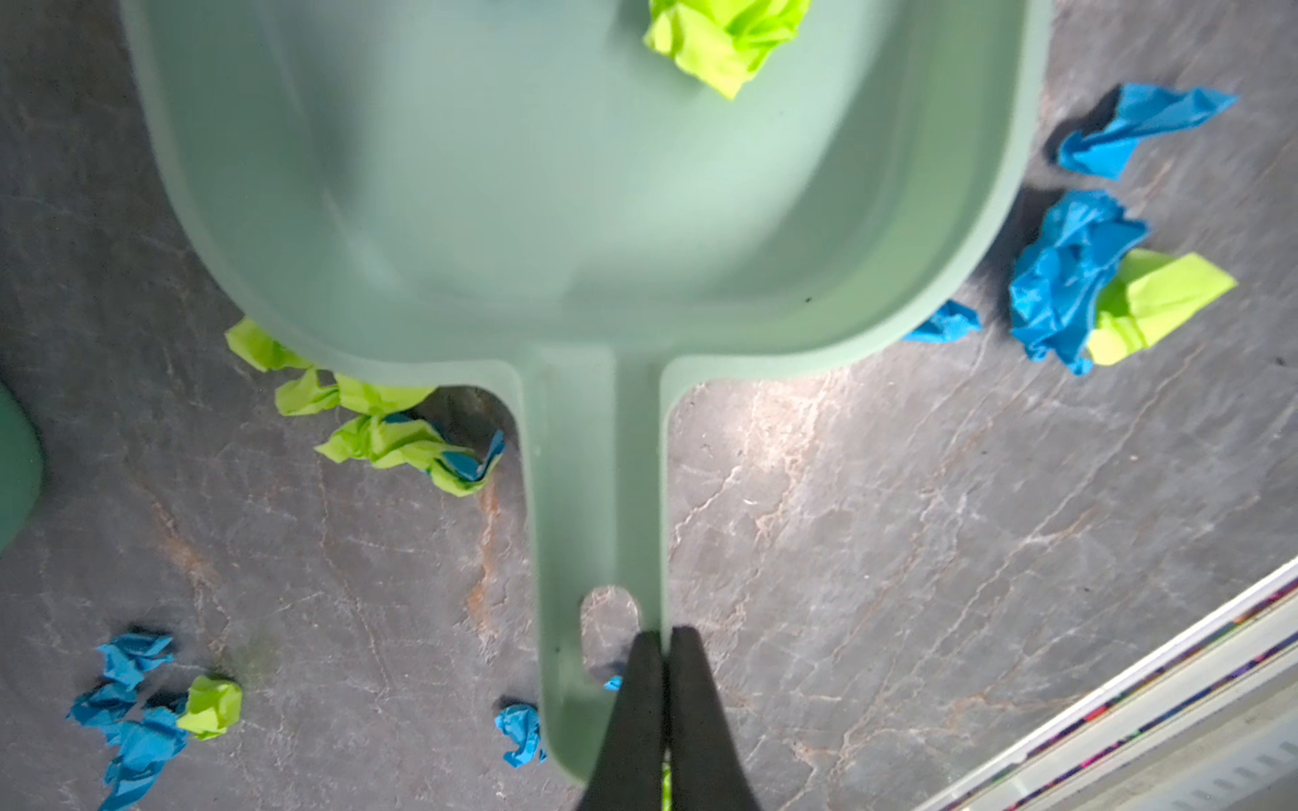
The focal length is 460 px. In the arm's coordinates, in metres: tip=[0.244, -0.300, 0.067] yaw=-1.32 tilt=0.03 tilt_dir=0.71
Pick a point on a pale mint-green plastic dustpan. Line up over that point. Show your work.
Pale mint-green plastic dustpan: at (466, 192)
Spot straight below the gripper: (654, 488)
Offset right in the picture: about -0.043 m
Offset up in the picture: about 0.082 m
Picture right, in the arm's axes = (cos(yaw), sin(yaw)) = (cos(-1.32), sin(-1.32)) = (0.248, -0.969)
Picture up, in the arm's axes = (-sin(yaw), cos(yaw)) = (0.969, 0.248)
Move = offset right * picture right + offset up * picture up = -0.043 * (0.248, -0.969) + 0.082 * (0.969, 0.248) = (0.069, 0.062) m
Goal = tip + move = (0.244, -0.300) + (0.069, 0.062) = (0.313, -0.238) m
Length of the move = sqrt(0.069^2 + 0.062^2) = 0.093 m
Lined up to begin with (within 0.02 m)? 0.093 >= 0.02, so no
